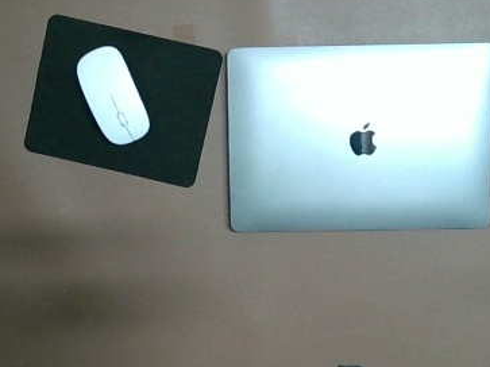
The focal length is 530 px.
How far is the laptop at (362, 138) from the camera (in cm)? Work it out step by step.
Actual span ≈ 20.8 cm
Edge pixels: (361, 46), (364, 229)
Span in pixels = √((364 - 361)² + (229 - 46)²) = 183 px
Distance from the camera = focal length × actual span / span in pixels = 530 × 20.8 / 183 = 60.2 cm
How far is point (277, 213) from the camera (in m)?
0.608
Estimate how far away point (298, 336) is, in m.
0.627
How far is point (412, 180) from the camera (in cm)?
59.9
